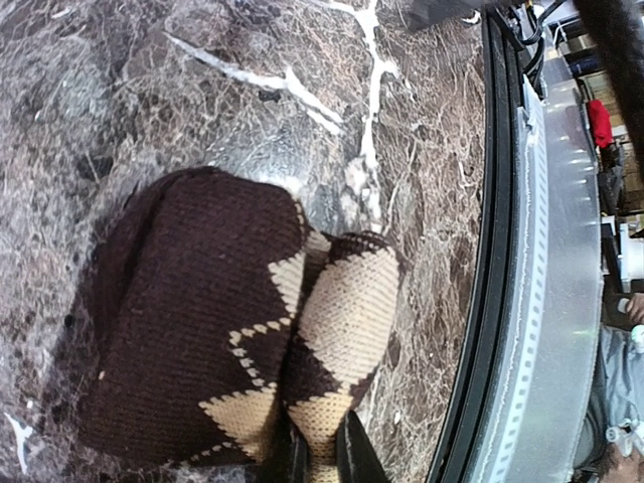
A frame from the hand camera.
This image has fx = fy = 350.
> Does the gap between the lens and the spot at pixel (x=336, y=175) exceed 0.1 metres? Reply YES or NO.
YES
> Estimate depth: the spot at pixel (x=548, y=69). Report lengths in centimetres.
It's roughly 37.8 centimetres from the lens.
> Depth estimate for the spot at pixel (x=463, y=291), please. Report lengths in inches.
Its depth is about 6.7 inches.
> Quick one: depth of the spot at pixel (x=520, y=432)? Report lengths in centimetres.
It's 21.7 centimetres away.
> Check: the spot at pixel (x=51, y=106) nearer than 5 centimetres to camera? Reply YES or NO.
NO
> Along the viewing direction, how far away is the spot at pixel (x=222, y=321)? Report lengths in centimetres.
Looks like 7.3 centimetres.
